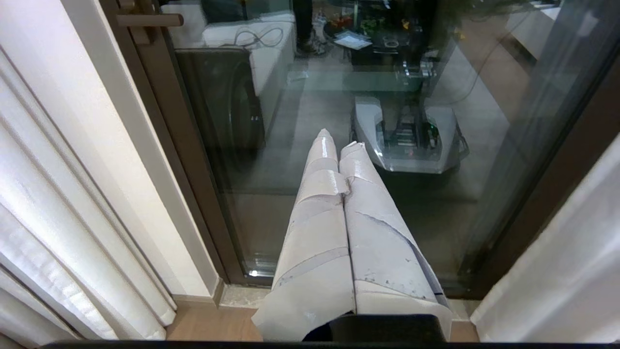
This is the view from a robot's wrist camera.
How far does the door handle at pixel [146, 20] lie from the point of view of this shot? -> around 472 mm
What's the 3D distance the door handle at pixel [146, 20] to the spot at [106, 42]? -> around 75 mm
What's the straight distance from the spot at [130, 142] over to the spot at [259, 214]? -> around 427 mm
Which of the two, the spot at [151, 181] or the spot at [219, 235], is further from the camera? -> the spot at [219, 235]
